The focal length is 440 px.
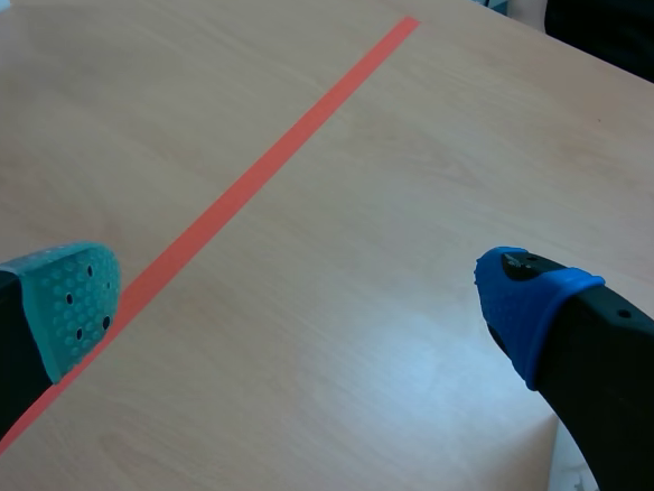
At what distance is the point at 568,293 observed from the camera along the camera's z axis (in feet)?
0.260

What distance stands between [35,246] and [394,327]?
26.9 cm

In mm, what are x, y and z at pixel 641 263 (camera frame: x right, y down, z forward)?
(282, 17, 380)

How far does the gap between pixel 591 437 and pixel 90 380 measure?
28.9 centimetres

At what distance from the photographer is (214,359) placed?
0.970 ft

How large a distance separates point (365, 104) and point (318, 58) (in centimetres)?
7.9

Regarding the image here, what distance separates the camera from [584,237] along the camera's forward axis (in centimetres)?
38.8

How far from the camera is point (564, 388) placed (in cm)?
8.2

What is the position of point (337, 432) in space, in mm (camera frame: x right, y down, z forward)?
(7, 121, 282)

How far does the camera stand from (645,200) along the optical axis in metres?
0.420

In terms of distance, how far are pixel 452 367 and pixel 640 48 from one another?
64.2 centimetres

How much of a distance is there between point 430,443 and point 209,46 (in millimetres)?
421

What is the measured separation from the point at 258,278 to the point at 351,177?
0.126 metres

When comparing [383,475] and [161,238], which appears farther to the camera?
[161,238]

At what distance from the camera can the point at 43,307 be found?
8.6cm

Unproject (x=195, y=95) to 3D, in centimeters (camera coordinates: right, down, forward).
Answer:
(-12.4, -14.1, 41.6)

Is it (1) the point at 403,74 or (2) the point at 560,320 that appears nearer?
(2) the point at 560,320

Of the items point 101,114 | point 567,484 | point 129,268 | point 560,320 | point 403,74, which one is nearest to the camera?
point 560,320

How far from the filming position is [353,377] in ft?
0.988

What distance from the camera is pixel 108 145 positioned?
376 millimetres

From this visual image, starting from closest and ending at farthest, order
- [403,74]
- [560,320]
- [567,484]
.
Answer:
[560,320] < [567,484] < [403,74]

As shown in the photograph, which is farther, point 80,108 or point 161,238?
point 80,108

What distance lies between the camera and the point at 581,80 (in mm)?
504
